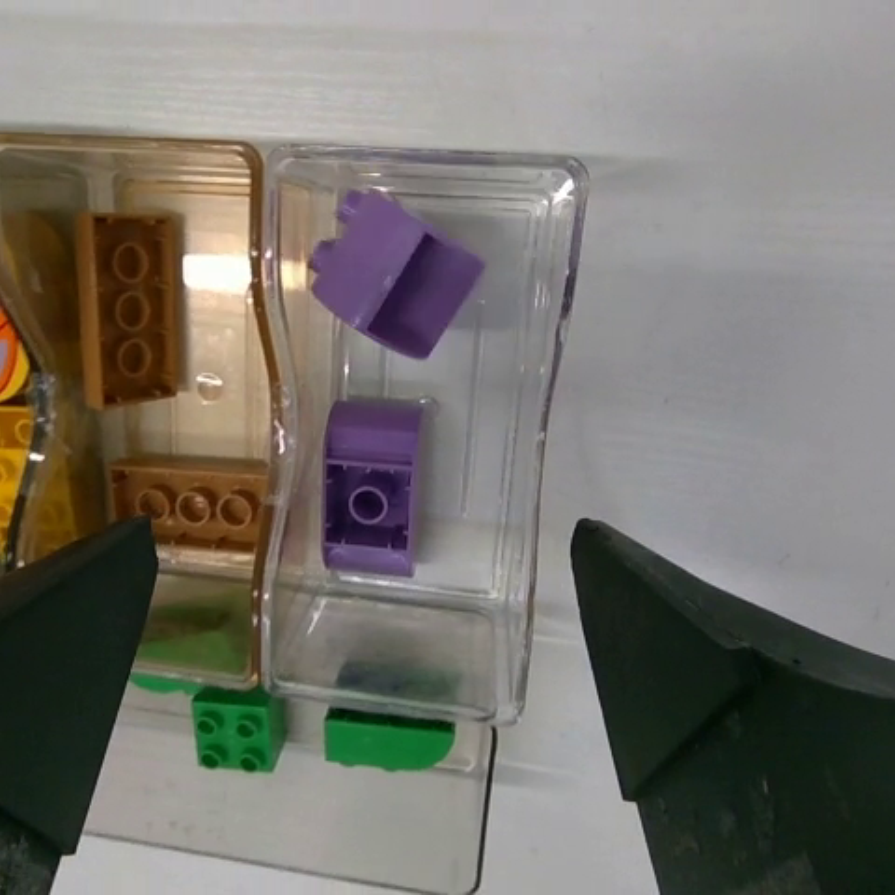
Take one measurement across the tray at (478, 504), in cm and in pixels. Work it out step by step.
True size ≈ 16.0 cm
Edge pixels: (398, 713), (429, 151)
Size in pixels = sqrt((429 - 398)^2 + (713 - 151)^2) = 563 px
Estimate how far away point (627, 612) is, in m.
0.116
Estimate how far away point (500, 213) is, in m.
0.239
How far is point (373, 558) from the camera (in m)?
0.253
